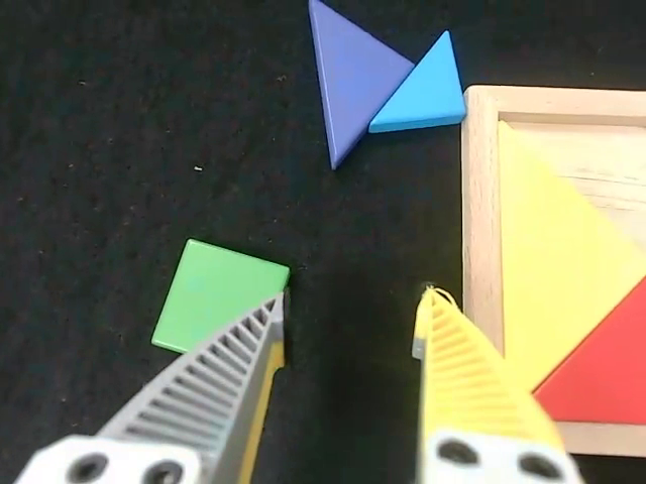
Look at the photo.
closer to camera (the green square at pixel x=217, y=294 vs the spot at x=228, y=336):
the spot at x=228, y=336
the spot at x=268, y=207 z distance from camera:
0.163 m
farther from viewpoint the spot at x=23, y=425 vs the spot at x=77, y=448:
the spot at x=23, y=425
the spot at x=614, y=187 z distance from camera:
0.162 m
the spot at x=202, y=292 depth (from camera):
0.148 m
